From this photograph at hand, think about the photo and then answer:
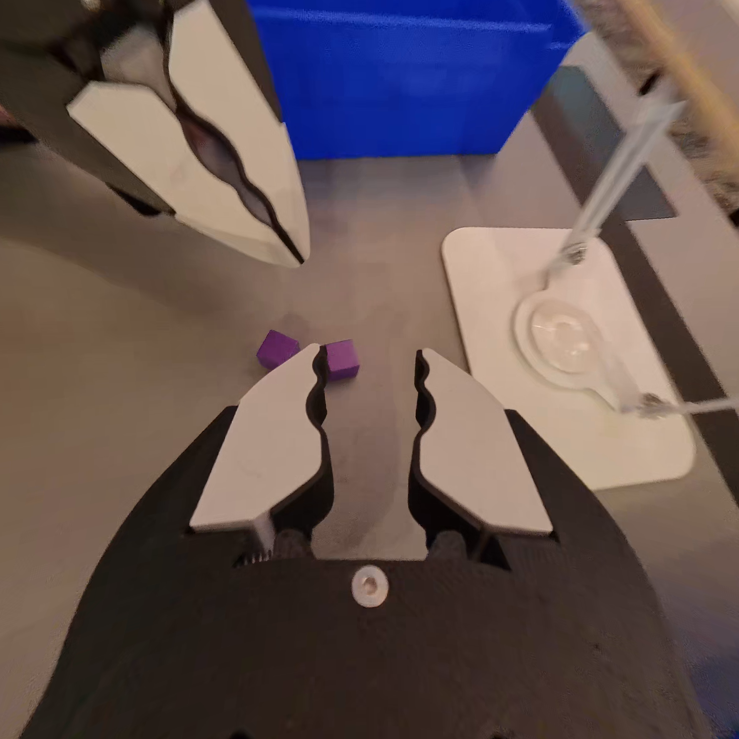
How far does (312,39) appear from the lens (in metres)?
0.20

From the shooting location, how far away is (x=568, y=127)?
0.36 meters

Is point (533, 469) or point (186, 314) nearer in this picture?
point (533, 469)

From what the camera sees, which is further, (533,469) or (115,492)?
(115,492)

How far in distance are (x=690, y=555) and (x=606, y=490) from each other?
0.221 feet

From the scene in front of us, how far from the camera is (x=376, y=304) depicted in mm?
244

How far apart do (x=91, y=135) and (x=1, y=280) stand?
0.18 metres

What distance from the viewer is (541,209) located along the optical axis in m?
0.31

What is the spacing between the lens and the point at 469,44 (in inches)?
8.69

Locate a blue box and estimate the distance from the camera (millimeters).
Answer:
(399, 79), 234 millimeters

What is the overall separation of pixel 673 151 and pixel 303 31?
45.2cm

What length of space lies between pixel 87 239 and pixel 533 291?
35.1cm

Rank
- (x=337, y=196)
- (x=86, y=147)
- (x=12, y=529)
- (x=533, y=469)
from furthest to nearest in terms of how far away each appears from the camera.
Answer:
1. (x=337, y=196)
2. (x=12, y=529)
3. (x=86, y=147)
4. (x=533, y=469)

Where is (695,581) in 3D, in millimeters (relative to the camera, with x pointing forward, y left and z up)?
(207, -218, -141)

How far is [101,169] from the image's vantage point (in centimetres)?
11.5

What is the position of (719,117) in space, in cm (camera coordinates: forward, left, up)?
(11.3, -12.7, 9.2)

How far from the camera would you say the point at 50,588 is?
0.16 m

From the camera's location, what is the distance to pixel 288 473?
7.3 centimetres
